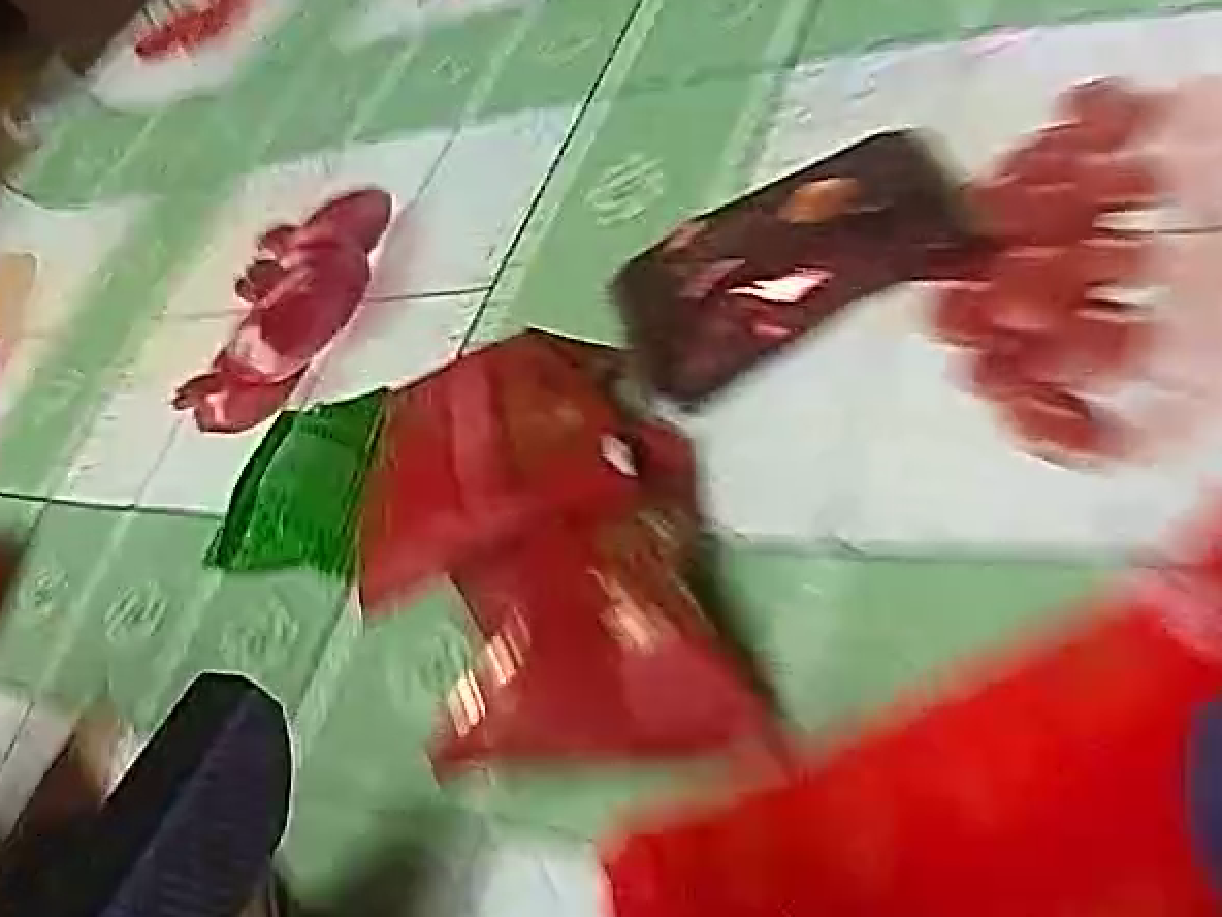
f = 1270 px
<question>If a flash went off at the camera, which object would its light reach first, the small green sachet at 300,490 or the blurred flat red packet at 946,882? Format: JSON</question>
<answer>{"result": "the blurred flat red packet"}</answer>
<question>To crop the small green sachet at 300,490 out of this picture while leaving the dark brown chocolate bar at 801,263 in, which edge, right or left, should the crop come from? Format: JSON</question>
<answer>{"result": "left"}</answer>
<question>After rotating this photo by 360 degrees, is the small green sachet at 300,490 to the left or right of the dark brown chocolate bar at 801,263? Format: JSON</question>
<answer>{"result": "left"}</answer>
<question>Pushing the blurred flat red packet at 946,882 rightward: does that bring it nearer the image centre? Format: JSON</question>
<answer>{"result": "no"}</answer>
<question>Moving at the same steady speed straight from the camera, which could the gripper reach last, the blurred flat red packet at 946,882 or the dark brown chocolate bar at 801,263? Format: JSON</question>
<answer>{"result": "the dark brown chocolate bar"}</answer>
